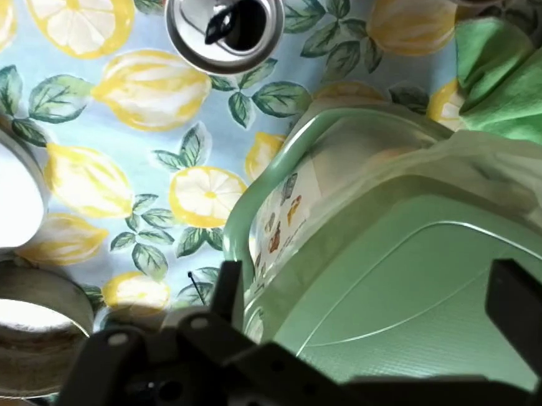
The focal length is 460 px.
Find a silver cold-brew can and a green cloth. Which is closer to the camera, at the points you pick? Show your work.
Silver cold-brew can: at (222, 24), depth: about 34.0 cm
Green cloth: at (524, 86), depth: about 37.6 cm
Compare the depths: 34.0 < 37.6
Closer: silver cold-brew can
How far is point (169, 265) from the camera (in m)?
0.498
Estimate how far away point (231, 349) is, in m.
0.104
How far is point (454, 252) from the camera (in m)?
0.222
